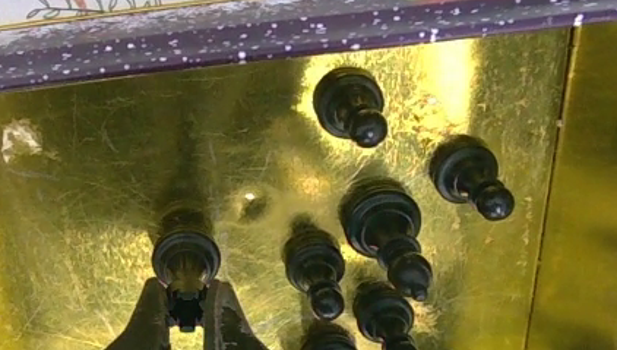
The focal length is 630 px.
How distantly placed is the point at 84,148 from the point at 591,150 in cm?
12.0

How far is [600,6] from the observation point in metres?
0.11

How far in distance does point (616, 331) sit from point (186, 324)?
10.1 cm

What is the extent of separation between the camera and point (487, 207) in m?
0.15

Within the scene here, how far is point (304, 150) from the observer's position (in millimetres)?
161

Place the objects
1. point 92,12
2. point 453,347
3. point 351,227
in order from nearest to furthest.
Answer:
1. point 92,12
2. point 351,227
3. point 453,347

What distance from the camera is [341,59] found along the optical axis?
0.15m

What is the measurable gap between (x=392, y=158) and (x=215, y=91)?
0.05 metres

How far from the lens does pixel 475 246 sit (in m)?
0.18

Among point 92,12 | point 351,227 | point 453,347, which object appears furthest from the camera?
point 453,347

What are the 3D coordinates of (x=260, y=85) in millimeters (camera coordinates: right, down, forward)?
(-12, -21, 153)

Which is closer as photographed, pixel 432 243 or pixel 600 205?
pixel 600 205

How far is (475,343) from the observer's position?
195 mm

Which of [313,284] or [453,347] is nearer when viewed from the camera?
[313,284]

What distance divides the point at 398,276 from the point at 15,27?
0.10 m

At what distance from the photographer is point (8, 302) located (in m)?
0.16

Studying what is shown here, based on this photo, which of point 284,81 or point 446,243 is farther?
point 446,243

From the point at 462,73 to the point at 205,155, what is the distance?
0.06 meters

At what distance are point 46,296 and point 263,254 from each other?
6.2 cm

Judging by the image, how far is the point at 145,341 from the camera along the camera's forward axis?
0.10 m

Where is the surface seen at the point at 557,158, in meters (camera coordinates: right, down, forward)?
(0.062, -0.004, 0.174)

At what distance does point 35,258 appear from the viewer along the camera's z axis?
16.0 centimetres

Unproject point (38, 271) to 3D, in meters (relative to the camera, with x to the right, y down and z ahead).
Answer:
(-0.073, 0.026, 0.161)
